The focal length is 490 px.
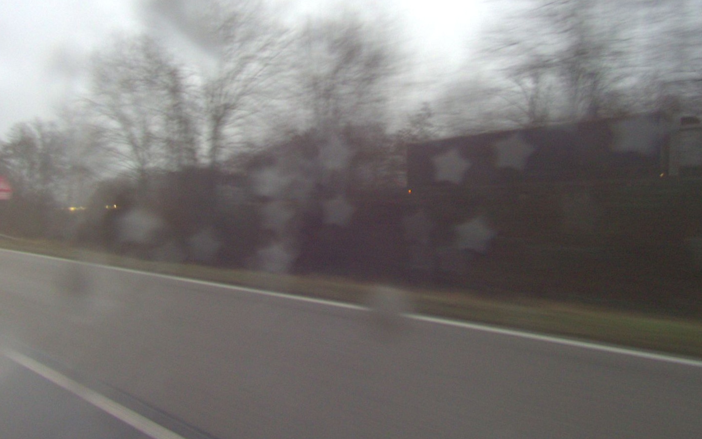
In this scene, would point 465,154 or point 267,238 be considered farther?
point 267,238

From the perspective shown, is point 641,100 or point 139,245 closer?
point 641,100

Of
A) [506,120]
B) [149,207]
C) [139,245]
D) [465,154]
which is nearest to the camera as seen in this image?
[465,154]

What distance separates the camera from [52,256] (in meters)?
13.7

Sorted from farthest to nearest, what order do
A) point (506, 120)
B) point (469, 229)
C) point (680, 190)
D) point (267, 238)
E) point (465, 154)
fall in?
point (267, 238) > point (506, 120) > point (465, 154) > point (469, 229) > point (680, 190)

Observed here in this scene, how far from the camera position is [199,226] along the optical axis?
17.1m

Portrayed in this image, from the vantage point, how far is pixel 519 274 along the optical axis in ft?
34.0

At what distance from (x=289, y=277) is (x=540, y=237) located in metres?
6.69

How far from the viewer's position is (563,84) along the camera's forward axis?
13.2m

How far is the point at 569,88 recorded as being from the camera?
13344 millimetres

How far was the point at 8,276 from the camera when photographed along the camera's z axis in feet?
31.4

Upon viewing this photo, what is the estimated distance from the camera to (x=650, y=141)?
9863 mm

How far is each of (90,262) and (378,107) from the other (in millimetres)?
8434

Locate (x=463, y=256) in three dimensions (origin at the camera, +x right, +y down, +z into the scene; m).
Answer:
(2.44, 0.78, 11.05)

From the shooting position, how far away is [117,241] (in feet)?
58.7

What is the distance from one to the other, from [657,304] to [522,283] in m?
2.29

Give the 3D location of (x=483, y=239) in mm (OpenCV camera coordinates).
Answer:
(2903, 419, 11220)

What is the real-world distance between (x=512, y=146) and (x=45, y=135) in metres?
54.6

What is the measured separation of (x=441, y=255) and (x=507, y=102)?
4352 millimetres

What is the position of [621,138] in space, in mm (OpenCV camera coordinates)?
(5367, -1595, 10317)

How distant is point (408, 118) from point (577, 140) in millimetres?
3609

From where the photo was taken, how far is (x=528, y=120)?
12.4 meters

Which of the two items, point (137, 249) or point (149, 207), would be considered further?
point (149, 207)
